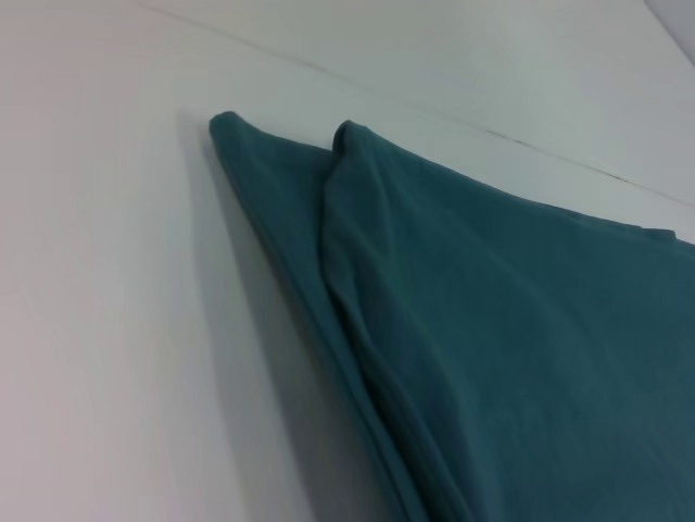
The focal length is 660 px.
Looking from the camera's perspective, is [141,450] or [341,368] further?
[341,368]

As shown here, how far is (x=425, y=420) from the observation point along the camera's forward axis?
0.818 ft

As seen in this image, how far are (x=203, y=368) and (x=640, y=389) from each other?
252 mm

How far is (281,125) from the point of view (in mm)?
332

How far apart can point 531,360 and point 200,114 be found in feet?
0.636

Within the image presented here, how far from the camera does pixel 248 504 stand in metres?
0.202

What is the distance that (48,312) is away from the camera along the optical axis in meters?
0.205

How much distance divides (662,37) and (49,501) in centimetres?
106.0

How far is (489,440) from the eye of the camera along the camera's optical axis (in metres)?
0.272

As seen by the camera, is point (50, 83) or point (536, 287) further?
point (536, 287)

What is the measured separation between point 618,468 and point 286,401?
17.3 cm

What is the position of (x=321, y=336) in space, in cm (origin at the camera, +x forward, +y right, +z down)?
(25.2, -0.7, 2.7)

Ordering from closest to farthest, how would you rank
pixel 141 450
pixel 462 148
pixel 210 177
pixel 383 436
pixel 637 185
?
pixel 141 450, pixel 383 436, pixel 210 177, pixel 462 148, pixel 637 185

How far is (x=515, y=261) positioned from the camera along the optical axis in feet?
1.209

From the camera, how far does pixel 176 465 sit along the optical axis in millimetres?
197

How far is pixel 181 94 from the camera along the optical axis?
30.5cm

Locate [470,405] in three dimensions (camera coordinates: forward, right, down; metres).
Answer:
(0.276, 0.054, 0.058)

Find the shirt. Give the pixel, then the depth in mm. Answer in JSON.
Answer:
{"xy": [489, 327], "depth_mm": 318}
